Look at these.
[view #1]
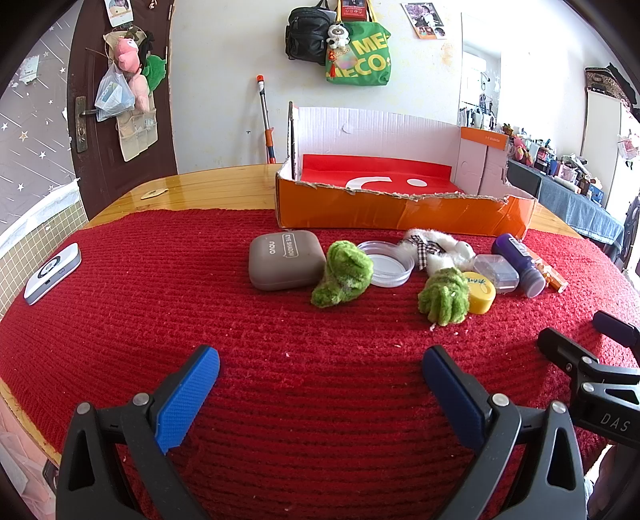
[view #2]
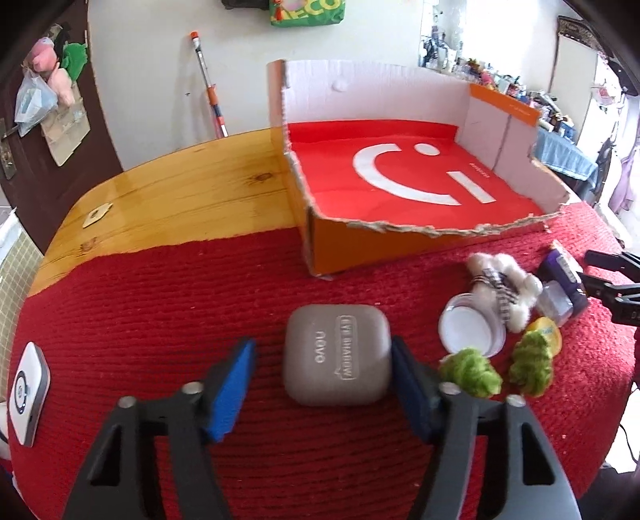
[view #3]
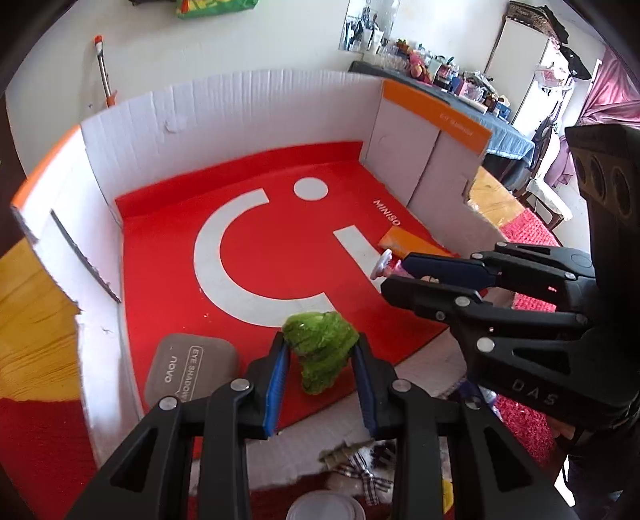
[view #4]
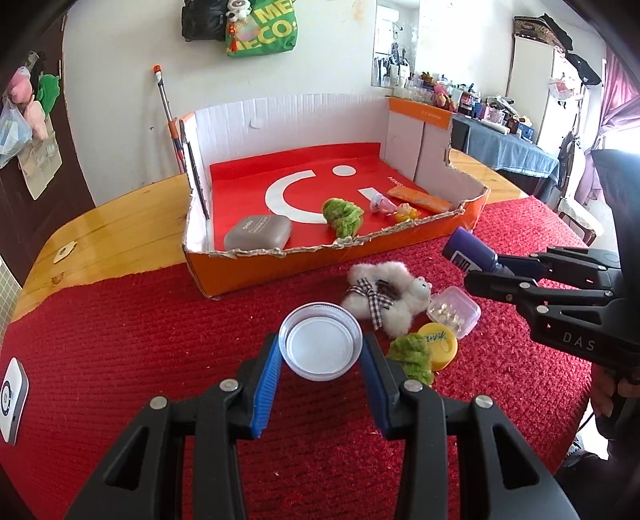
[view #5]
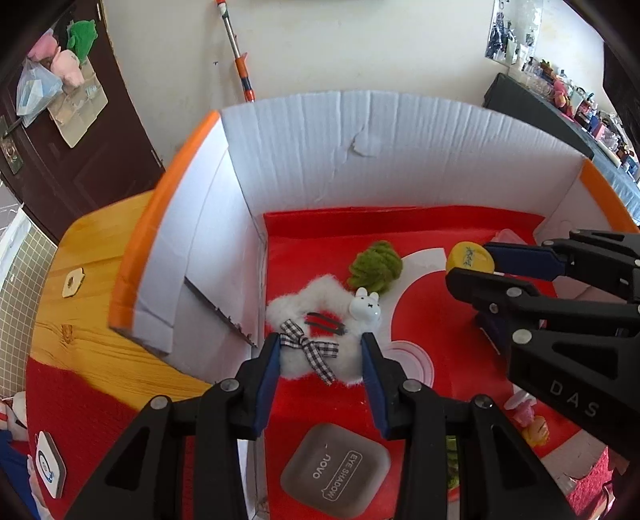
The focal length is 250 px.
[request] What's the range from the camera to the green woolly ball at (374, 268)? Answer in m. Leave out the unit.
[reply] 0.148
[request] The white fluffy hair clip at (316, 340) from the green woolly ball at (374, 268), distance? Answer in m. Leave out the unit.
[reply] 0.061
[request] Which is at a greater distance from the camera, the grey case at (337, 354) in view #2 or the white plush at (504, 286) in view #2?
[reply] white plush
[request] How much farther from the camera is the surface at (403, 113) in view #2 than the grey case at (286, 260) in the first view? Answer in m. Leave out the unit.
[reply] 0.108
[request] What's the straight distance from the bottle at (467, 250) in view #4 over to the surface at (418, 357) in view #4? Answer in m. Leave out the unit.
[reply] 0.092
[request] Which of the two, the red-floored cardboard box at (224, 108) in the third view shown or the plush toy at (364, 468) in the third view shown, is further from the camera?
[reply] red-floored cardboard box
